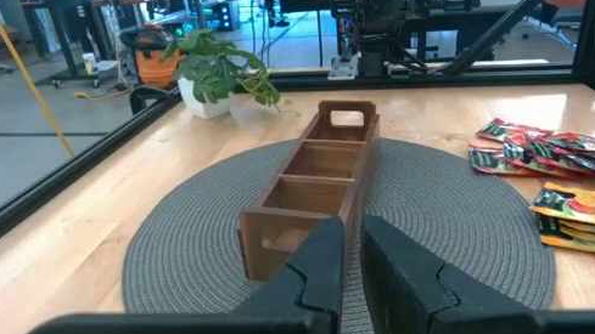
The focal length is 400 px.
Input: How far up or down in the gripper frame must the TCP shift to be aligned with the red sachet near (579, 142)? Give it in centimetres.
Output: The up/down move of the end effector in its own frame that lines it up with the red sachet near (579, 142) is 7.5 cm down.
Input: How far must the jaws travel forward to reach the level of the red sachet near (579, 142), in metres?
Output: The gripper's remaining advance to be level with the red sachet near (579, 142) is 0.312 m.
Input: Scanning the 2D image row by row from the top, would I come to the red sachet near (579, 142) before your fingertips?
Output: Yes.
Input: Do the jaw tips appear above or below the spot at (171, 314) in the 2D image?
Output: The jaw tips appear above the spot at (171, 314) in the 2D image.
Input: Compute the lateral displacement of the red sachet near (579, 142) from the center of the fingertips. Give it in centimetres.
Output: The arm's lateral step to align the jaws with the red sachet near (579, 142) is 28.2 cm to the right.
